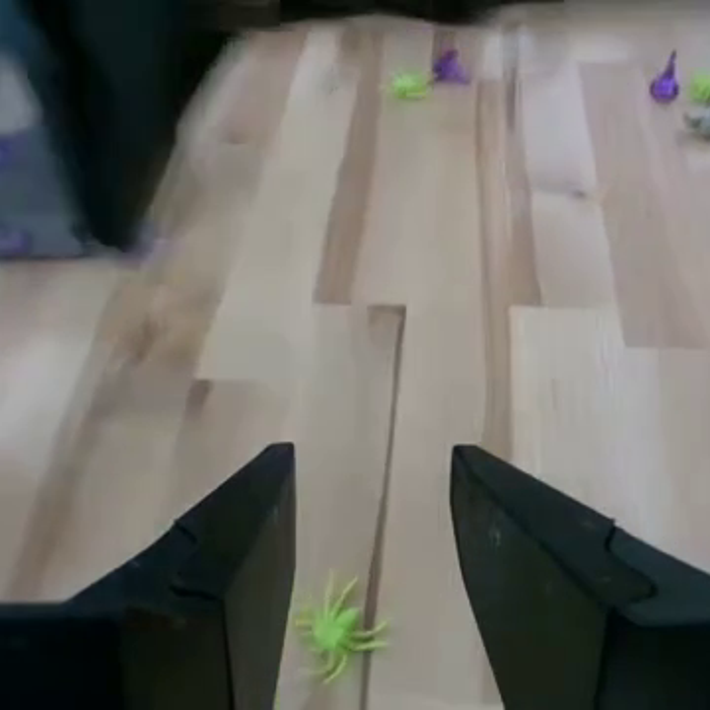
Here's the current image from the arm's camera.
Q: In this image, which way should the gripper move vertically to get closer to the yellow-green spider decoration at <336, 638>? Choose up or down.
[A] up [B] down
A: [B] down
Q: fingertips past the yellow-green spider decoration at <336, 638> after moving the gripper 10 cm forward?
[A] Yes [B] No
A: [A] Yes
